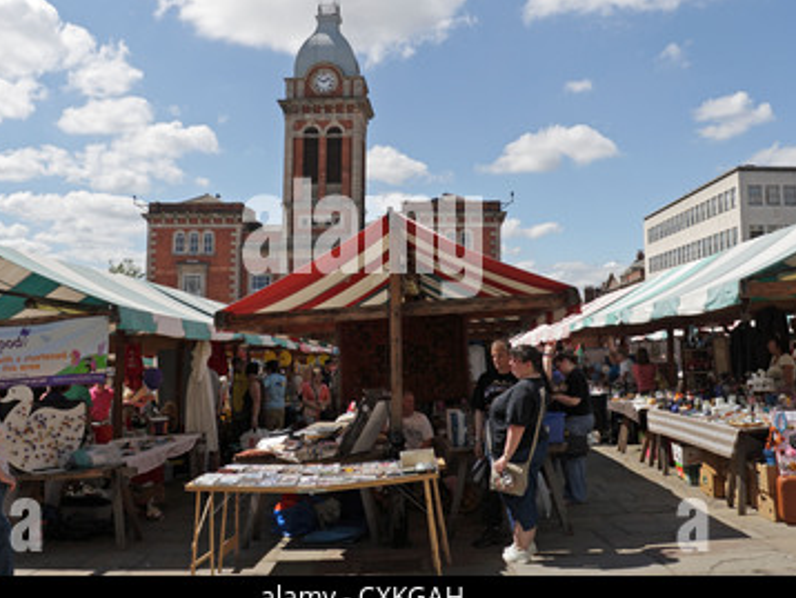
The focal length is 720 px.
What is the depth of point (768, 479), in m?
6.918
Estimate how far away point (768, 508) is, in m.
6.918
